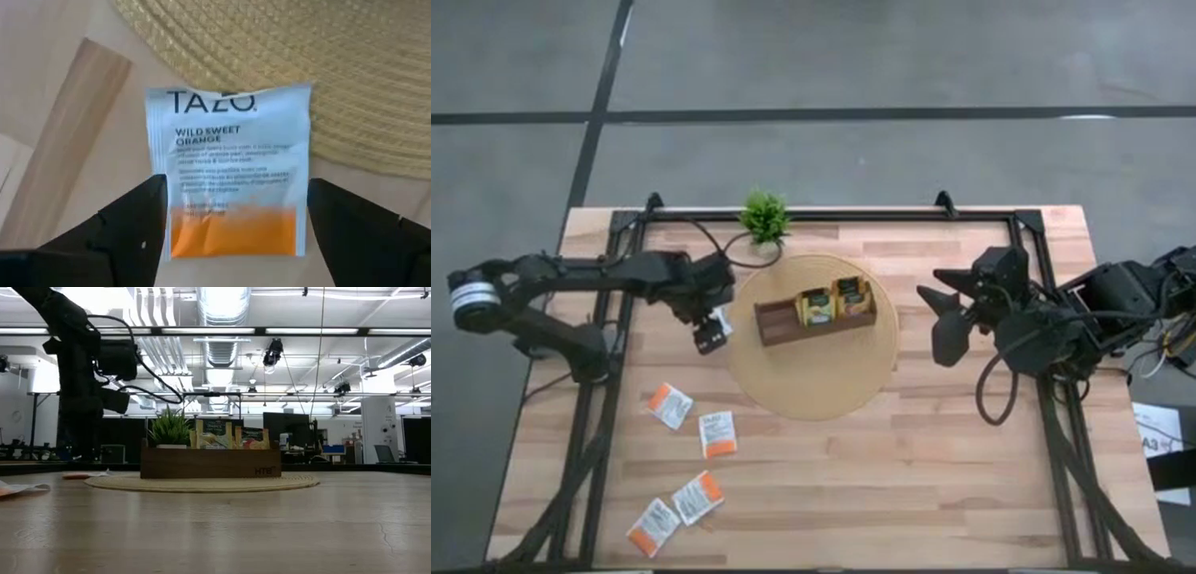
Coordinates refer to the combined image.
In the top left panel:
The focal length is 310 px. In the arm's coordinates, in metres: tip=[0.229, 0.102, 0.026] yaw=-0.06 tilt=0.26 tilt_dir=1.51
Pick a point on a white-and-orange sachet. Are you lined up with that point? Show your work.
White-and-orange sachet: pixel (229, 172)
Spot straight below the gripper: (238, 177)
Gap right in the picture ≈ -0.003 m
Gap up in the picture ≈ 0.002 m
Picture right, in the arm's axes = (cos(yaw), sin(yaw)) = (cos(-0.06), sin(-0.06)) = (0.998, -0.060)
Picture up, in the arm's axes = (-sin(yaw), cos(yaw)) = (0.060, 0.998)
Move = gap right × picture right + gap up × picture up = -0.003 × (0.998, -0.060) + 0.002 × (0.060, 0.998) = (-0.003, 0.002) m
Goal = tip + move = (0.229, 0.102) + (-0.003, 0.002) = (0.226, 0.104) m
Distance to move = √((-0.003)² + 0.002²) = 0.004 m
Lined up (within 0.02 m)? 0.004 < 0.02, so yes
